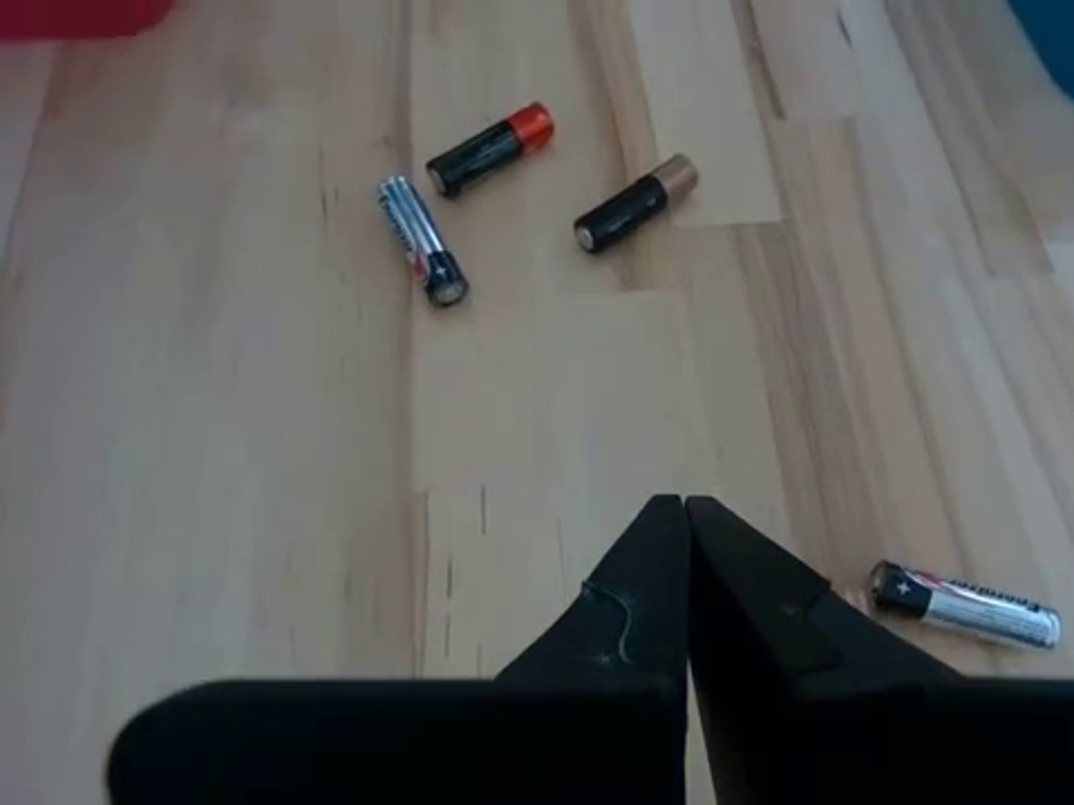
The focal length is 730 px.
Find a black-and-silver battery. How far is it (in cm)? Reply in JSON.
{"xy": [922, 595], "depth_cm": 19.6}
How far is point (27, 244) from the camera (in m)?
0.24
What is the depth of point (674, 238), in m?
0.26
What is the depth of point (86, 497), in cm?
20.9
